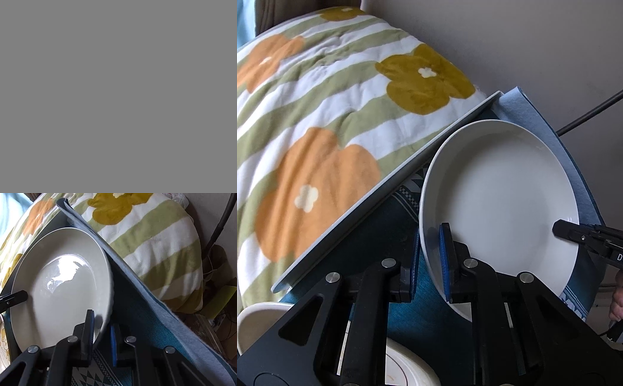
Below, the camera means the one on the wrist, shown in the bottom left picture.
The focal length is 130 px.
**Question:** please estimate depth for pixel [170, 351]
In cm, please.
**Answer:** 7.2 centimetres.

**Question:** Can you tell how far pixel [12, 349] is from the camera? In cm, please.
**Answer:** 15.3 centimetres.

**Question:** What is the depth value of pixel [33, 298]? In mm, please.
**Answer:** 176 millimetres.

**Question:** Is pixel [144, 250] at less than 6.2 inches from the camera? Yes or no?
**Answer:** No.

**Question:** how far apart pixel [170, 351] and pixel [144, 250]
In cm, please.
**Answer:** 30.0 centimetres.

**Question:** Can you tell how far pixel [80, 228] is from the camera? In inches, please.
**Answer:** 5.7 inches.

